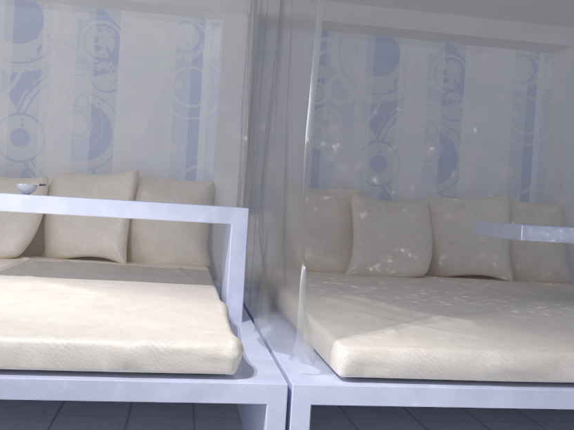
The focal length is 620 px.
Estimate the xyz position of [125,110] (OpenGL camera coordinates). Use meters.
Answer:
(-0.98, 0.63, -3.70)

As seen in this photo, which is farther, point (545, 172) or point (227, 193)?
point (545, 172)

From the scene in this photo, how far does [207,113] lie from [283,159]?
1.85 m

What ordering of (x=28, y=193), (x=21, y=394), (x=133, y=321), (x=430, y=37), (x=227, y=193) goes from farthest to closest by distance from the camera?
(x=430, y=37), (x=227, y=193), (x=28, y=193), (x=133, y=321), (x=21, y=394)

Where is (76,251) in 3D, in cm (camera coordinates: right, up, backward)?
(-113, -20, -329)

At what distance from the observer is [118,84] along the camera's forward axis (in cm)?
369

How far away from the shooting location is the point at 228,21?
359cm

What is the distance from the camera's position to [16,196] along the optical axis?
2.27m

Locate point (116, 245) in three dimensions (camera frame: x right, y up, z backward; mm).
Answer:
(-908, -162, -3263)

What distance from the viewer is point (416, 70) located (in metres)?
4.00

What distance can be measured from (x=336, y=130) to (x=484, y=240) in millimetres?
1117

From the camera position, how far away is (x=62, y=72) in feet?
11.9

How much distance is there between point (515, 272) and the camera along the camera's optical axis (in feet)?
12.4

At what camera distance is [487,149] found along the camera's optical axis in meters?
4.10

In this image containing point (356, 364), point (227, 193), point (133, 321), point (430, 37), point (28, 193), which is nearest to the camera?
point (356, 364)

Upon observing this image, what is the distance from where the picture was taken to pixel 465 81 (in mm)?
4061

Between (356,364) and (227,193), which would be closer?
(356,364)

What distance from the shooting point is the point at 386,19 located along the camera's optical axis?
3.75 meters

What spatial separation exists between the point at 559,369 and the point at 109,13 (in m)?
3.11

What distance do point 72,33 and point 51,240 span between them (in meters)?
1.26

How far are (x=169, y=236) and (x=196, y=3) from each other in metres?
1.37

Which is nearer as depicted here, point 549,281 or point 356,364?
point 356,364

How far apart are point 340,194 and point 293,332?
192 cm
